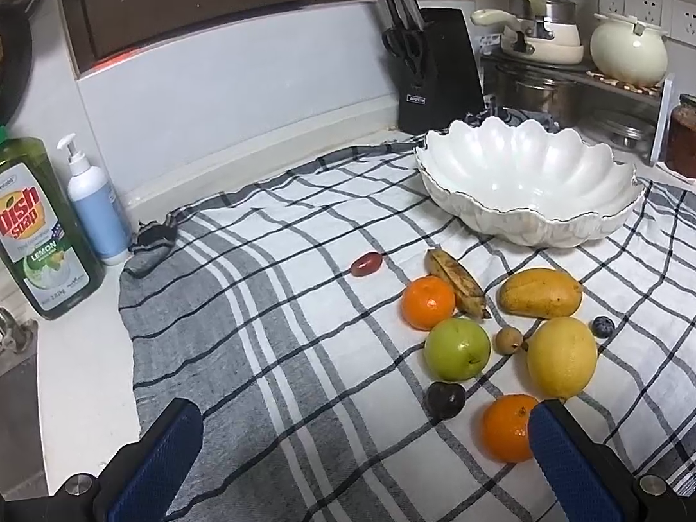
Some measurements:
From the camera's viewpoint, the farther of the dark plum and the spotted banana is the spotted banana.
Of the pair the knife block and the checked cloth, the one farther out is the knife block.
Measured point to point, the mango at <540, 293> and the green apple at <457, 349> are 10.3cm apart.
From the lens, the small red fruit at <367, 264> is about 39.0cm away.
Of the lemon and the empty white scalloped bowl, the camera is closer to the lemon.
